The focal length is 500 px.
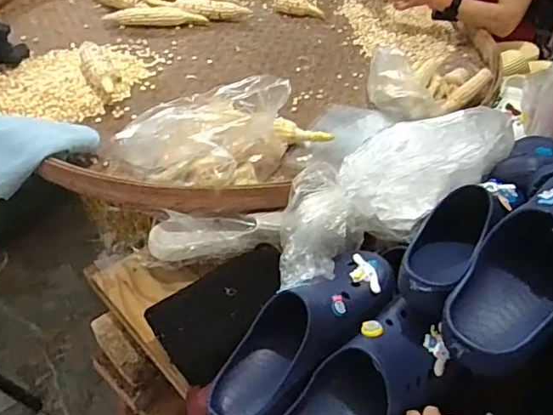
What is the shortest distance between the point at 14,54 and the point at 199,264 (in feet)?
2.358

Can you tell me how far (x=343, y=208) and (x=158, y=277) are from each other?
30.0 centimetres

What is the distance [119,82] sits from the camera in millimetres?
1065

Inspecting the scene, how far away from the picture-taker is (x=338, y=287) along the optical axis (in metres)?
0.640

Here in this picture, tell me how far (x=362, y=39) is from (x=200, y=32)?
0.427m

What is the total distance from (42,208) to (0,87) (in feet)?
2.542

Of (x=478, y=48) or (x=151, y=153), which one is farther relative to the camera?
(x=478, y=48)

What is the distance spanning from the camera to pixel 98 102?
1013 mm

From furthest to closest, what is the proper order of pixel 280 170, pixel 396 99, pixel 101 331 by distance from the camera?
pixel 396 99 > pixel 280 170 > pixel 101 331

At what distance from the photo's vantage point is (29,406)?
131.9cm

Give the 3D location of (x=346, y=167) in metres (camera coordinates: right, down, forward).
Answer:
(0.104, -0.059, 0.734)

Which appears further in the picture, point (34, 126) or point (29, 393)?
point (29, 393)

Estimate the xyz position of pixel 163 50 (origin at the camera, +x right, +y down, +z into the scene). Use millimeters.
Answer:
(-270, -376, 1185)

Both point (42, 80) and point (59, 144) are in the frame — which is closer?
point (59, 144)

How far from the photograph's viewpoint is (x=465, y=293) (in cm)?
54.9

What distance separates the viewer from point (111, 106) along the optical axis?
1017 millimetres

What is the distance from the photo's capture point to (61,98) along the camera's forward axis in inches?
39.99

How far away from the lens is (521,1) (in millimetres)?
1277

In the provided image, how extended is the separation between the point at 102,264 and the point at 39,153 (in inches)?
8.40

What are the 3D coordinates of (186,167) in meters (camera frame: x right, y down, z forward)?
(-0.142, -0.065, 0.802)

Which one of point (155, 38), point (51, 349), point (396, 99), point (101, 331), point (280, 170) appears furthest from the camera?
point (51, 349)

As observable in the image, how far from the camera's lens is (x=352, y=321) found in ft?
2.044

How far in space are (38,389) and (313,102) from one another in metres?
1.019
